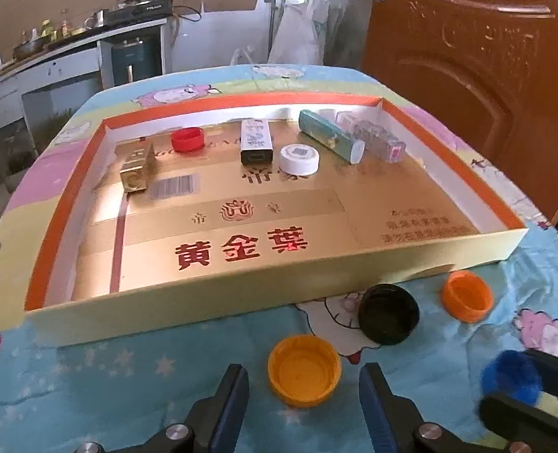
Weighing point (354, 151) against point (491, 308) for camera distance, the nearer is point (491, 308).
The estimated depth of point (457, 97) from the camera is 24.6 inches.
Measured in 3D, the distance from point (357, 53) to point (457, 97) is 37.6 inches.
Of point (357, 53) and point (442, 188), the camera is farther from point (357, 53).
